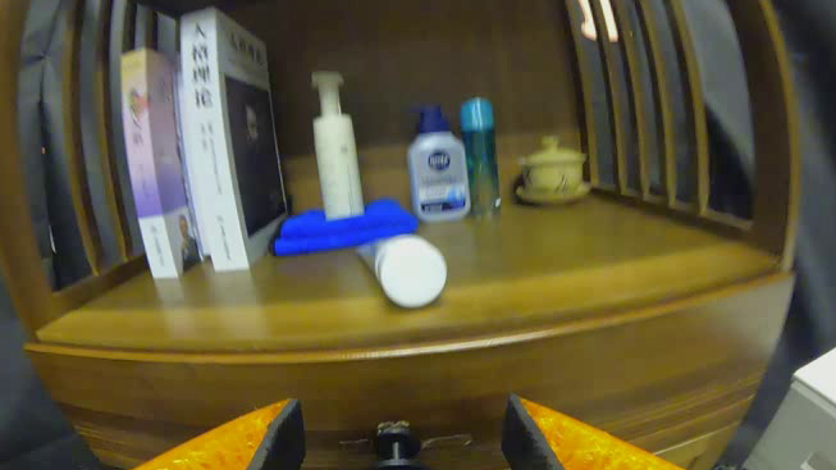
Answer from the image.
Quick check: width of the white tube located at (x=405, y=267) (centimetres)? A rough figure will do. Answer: 4 centimetres
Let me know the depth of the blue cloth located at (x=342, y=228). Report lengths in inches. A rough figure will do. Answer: 15 inches
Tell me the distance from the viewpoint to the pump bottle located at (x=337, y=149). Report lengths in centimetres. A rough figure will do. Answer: 42 centimetres
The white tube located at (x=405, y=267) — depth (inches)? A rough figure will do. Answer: 9 inches
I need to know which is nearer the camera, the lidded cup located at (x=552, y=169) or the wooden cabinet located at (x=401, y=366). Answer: the wooden cabinet
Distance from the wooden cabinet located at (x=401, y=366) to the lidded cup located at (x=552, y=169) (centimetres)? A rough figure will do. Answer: 33 centimetres
